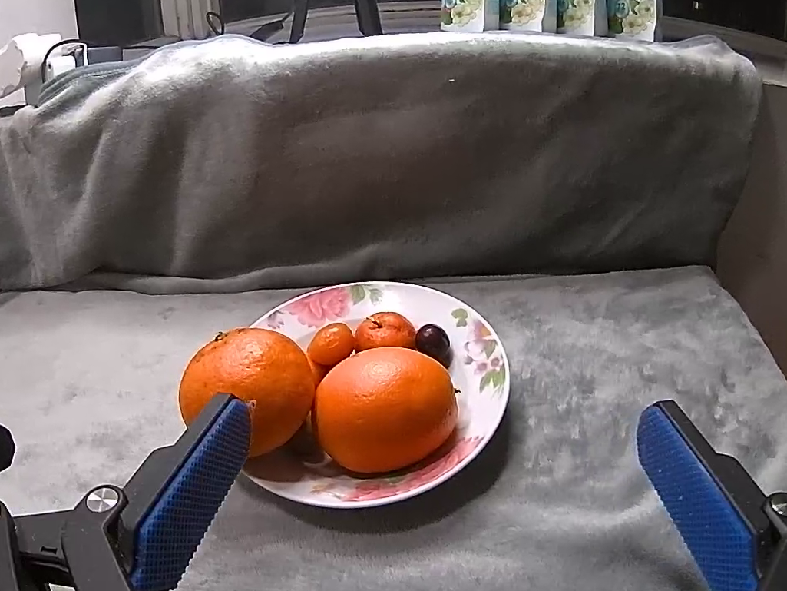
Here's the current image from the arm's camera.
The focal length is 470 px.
[request] Does the width of the orange at (384, 407) exceed 20 cm?
a) No
b) Yes
[reply] a
[request] Given the location of the orange at (384, 407), what camera-frame translation (left/right, up/down, forward/back) would bring the white flowered plate at (290, 473) to it?
a) left by 5.3 cm, down by 4.4 cm and back by 1.0 cm
b) left by 5.3 cm, up by 4.4 cm and back by 1.0 cm
c) right by 5.3 cm, up by 4.4 cm and back by 1.0 cm
d) right by 5.3 cm, down by 4.4 cm and back by 1.0 cm
[reply] c
